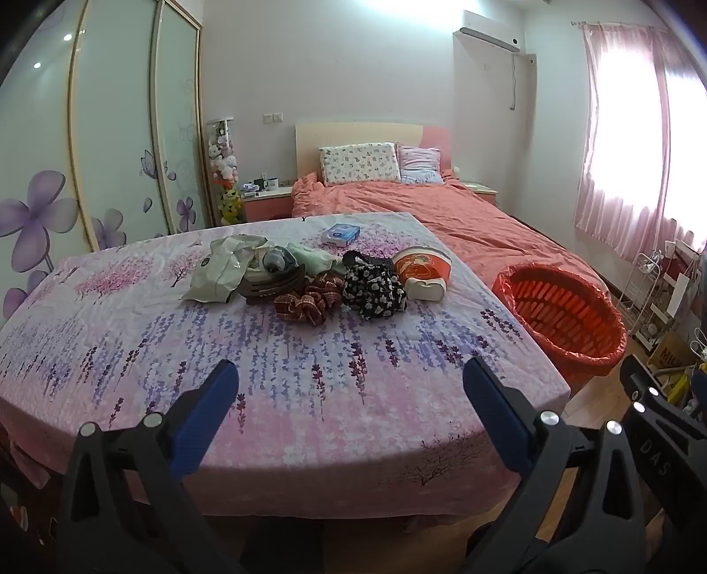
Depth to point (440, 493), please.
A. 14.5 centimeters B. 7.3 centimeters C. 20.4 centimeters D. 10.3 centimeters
C.
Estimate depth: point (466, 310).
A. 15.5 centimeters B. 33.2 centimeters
B.
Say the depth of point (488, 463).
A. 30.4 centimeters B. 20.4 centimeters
B.
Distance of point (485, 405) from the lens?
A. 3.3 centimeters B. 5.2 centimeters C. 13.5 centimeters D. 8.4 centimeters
D.
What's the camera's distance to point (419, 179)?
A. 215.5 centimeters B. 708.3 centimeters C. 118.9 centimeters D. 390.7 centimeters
A.
